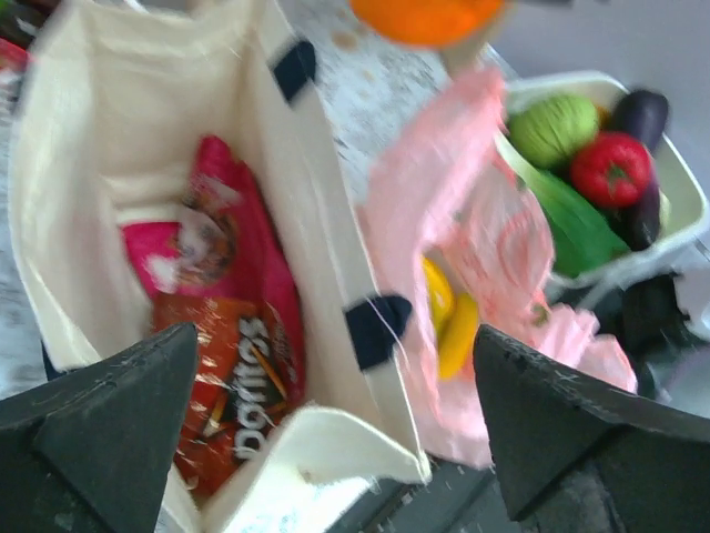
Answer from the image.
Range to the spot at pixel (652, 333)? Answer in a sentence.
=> Judging by eye, the spot at pixel (652, 333) is 48.6 centimetres from the camera.
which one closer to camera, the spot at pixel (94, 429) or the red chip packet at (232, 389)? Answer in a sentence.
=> Between the red chip packet at (232, 389) and the spot at pixel (94, 429), the nearer to the camera turns out to be the spot at pixel (94, 429).
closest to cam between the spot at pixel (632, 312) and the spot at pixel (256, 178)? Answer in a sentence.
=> Between the spot at pixel (632, 312) and the spot at pixel (256, 178), the one more in the foreground is the spot at pixel (256, 178).
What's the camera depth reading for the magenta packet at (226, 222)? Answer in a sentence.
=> Seen from the camera, the magenta packet at (226, 222) lies at a depth of 46.4 centimetres.
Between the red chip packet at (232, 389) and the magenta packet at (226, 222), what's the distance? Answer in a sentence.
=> From the red chip packet at (232, 389) to the magenta packet at (226, 222) it is 16.1 centimetres.
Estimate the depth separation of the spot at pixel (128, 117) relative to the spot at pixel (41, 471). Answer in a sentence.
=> The range offset of the spot at pixel (128, 117) beyond the spot at pixel (41, 471) is 29.7 centimetres.
